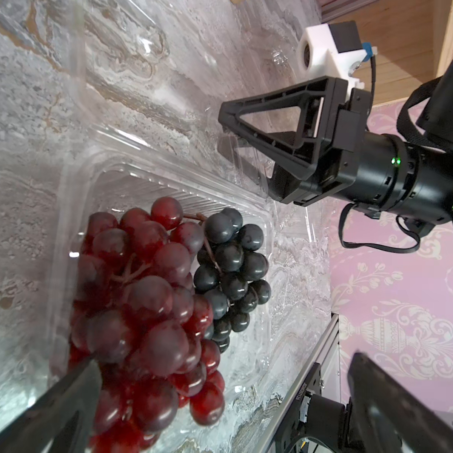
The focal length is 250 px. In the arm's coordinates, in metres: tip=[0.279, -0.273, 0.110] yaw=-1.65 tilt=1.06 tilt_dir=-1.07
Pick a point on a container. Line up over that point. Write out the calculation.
Container: at (116, 176)
Where the gripper would land: (88, 318)
Gap right in the picture ~ 0.017 m
Gap up in the picture ~ 0.082 m
Picture right, in the arm's axes = (cos(yaw), sin(yaw)) = (cos(-1.65), sin(-1.65)) = (-0.079, -0.997)
Picture up, in the arm's axes = (-sin(yaw), cos(yaw)) = (0.997, -0.079)
Move = gap right * picture right + gap up * picture up = 0.017 * (-0.079, -0.997) + 0.082 * (0.997, -0.079) = (0.080, -0.023) m
New position = tip + move = (0.279, -0.273) + (0.080, -0.023) = (0.359, -0.296) m
Length of the move = sqrt(0.080**2 + (-0.023)**2) = 0.083 m
Lined up already (within 0.02 m)? 0.083 >= 0.02, so no
